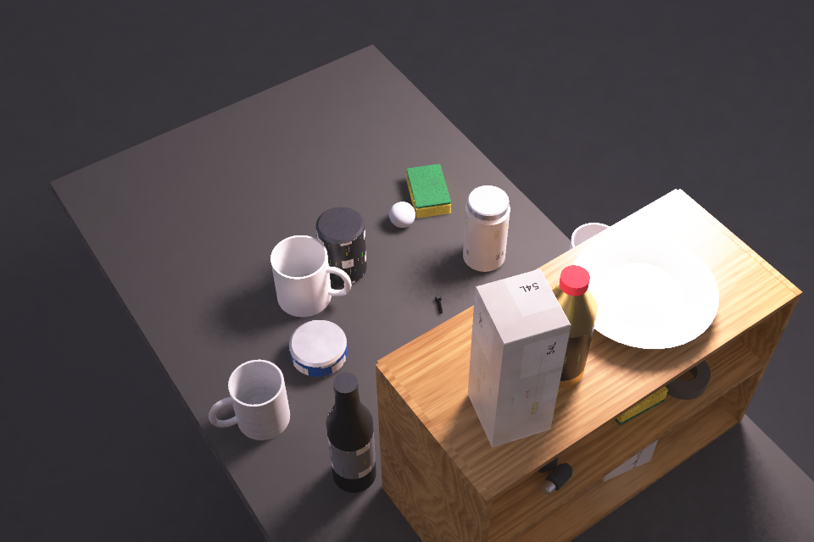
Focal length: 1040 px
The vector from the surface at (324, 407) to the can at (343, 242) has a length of 0.25 meters.
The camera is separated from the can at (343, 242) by 1.56 meters.
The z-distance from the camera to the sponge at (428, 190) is 1.73 meters.
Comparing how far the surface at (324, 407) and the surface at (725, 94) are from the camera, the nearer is the surface at (324, 407).
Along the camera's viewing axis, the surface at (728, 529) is 1.38 meters out.
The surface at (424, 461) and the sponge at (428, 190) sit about 0.64 meters from each other.
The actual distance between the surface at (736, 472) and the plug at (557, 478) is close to 0.34 meters.
